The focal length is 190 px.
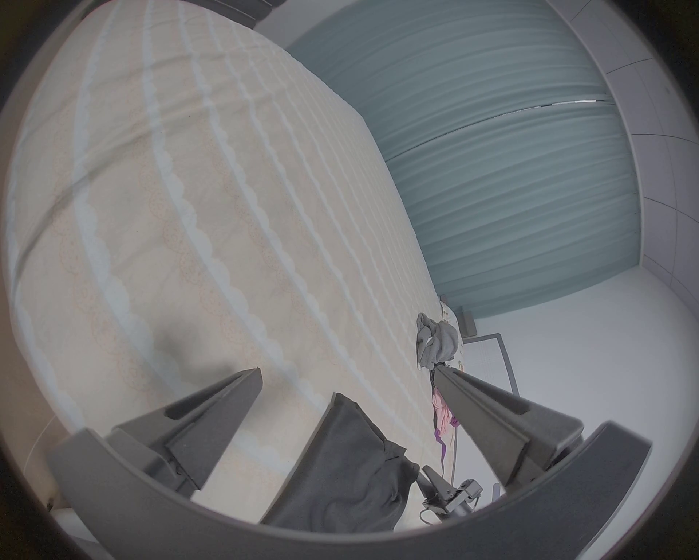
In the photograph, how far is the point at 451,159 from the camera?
1.18 metres

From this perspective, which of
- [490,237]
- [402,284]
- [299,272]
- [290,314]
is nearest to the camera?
[290,314]

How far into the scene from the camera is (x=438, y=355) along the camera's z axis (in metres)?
0.54

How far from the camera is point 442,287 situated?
5.644 feet

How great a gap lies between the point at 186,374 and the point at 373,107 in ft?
6.03

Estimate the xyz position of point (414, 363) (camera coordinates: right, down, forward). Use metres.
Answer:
(0.192, 0.241, 0.508)

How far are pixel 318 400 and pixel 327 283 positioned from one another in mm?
152

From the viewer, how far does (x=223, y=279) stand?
142 mm

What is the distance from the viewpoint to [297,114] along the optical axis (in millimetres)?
307

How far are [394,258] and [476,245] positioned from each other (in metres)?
1.27

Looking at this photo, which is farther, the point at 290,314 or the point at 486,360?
the point at 486,360

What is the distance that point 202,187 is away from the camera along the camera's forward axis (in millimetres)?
136

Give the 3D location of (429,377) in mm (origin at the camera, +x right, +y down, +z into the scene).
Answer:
(307, 369, 638)

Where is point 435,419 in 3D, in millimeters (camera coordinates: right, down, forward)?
(329, 527, 581)

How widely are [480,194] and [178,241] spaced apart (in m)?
1.73

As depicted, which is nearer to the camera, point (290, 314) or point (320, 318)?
point (290, 314)

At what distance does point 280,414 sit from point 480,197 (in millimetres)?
1731

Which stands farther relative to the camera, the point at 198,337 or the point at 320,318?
the point at 320,318

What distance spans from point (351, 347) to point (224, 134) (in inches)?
12.96

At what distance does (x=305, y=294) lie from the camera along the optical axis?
224 mm

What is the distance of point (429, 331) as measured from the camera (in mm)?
623

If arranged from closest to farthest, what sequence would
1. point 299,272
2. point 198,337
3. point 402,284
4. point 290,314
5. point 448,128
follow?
point 198,337
point 290,314
point 299,272
point 402,284
point 448,128

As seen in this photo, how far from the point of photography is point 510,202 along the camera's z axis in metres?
1.14
